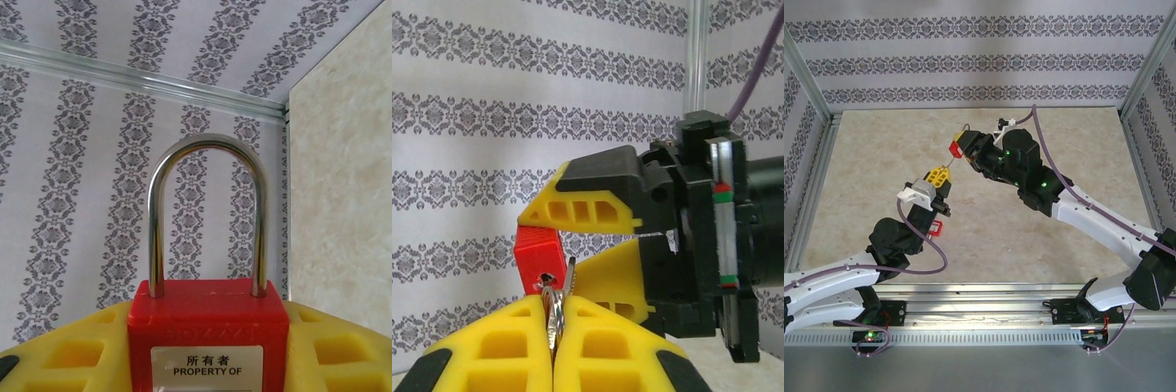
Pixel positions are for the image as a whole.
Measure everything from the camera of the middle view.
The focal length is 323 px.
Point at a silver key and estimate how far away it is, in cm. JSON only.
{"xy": [558, 309], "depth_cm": 8.3}
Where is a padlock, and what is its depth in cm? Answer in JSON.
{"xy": [538, 251], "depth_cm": 13.8}
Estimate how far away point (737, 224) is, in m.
0.116
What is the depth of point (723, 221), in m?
0.115
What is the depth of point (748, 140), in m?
0.723
